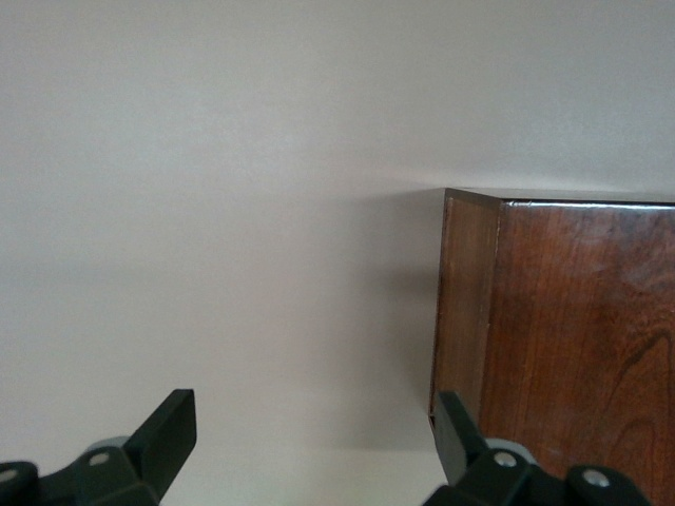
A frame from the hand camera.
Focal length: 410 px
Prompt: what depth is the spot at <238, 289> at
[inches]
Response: 23.3 inches

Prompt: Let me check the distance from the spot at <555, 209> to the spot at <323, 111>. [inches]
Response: 12.6 inches

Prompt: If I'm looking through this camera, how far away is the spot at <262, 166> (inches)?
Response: 21.9 inches

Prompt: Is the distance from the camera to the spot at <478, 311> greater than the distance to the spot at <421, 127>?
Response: No

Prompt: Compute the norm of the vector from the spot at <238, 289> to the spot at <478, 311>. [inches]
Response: 13.4 inches

